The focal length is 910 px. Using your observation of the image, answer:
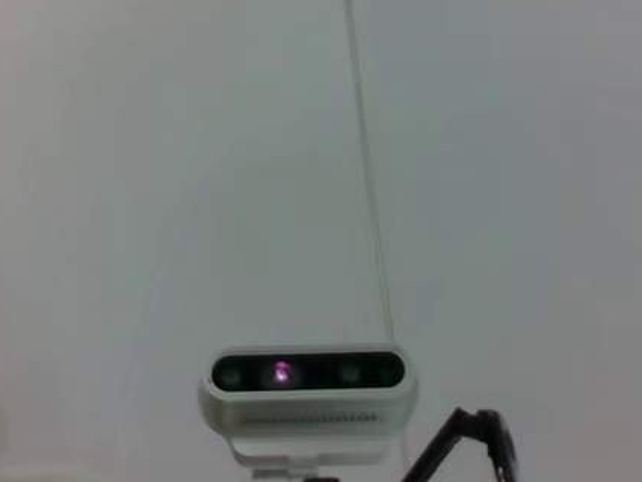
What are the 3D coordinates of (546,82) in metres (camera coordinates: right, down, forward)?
(0.201, -0.142, 0.826)

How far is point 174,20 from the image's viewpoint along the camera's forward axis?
2.798 feet

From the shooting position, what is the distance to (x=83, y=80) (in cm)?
85.7

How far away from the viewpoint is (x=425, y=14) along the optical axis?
83.6 cm

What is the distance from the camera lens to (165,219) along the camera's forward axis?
33.24 inches

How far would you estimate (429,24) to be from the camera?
2.739 feet

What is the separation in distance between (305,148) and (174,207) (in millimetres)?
133

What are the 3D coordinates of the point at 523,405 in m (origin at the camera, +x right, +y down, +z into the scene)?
(0.179, 0.146, 0.815)

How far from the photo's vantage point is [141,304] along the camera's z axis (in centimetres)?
84.2

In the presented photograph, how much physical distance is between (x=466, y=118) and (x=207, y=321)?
0.298 m

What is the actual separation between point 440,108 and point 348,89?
85 millimetres

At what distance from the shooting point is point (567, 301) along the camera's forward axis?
817 millimetres

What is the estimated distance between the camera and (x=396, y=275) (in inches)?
32.57

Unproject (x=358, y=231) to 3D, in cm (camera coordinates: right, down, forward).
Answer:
(3.4, -0.8, 83.1)

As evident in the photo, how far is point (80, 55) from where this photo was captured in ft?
2.816

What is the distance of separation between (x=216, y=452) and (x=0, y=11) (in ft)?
1.509

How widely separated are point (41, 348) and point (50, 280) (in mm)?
64

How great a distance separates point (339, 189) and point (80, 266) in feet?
0.822
